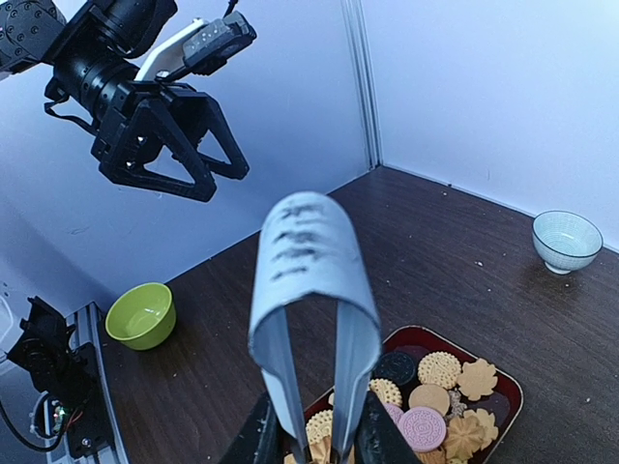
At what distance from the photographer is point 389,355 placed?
0.34 m

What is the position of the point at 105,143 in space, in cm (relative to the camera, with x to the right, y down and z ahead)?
(-15.1, -6.2, 19.9)

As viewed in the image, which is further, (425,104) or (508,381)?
(425,104)

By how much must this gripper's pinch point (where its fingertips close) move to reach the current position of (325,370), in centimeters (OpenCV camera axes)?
(1.1, 10.5, 25.8)

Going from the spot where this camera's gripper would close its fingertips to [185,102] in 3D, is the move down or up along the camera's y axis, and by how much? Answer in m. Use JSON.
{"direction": "up", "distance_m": 0.158}

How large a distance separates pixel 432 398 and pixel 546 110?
0.47 m

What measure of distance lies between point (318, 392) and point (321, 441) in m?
0.07

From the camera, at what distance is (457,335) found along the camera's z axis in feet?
1.15

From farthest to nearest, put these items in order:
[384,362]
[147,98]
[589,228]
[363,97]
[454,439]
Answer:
[363,97]
[589,228]
[384,362]
[454,439]
[147,98]

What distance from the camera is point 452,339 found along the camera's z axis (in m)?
0.35

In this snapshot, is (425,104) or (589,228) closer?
(589,228)

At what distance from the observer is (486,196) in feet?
2.00

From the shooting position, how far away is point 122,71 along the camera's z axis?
0.21 meters

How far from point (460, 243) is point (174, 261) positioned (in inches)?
20.50

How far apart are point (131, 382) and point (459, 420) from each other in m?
0.40

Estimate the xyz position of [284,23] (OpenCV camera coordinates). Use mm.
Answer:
(-58, -405, 556)

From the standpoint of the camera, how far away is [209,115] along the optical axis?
0.876 feet

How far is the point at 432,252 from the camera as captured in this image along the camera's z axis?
0.48 m

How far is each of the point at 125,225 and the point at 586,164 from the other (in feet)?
2.61

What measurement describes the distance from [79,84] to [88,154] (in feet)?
0.95

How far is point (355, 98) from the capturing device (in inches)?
28.60

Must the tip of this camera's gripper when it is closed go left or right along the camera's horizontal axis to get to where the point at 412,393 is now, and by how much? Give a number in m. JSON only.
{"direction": "right", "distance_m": 0.094}

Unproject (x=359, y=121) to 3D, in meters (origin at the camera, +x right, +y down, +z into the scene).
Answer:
(0.108, -0.261, 0.757)

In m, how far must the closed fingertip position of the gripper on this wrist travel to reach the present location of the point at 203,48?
0.23

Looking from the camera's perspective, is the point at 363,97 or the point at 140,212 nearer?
the point at 140,212

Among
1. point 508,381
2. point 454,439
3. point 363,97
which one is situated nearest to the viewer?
point 454,439

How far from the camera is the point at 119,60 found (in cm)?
21.9
